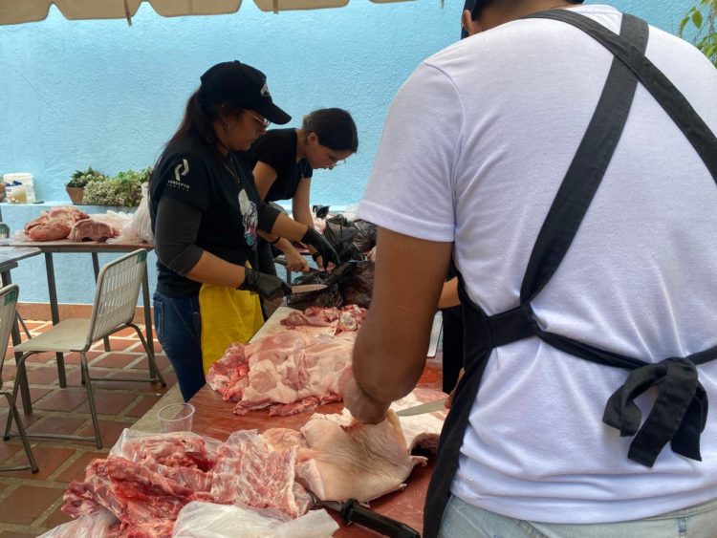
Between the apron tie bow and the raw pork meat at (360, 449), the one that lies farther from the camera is the raw pork meat.
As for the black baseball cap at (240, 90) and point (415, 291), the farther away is the black baseball cap at (240, 90).
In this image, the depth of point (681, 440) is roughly 121 cm.
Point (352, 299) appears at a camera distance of 254 cm.
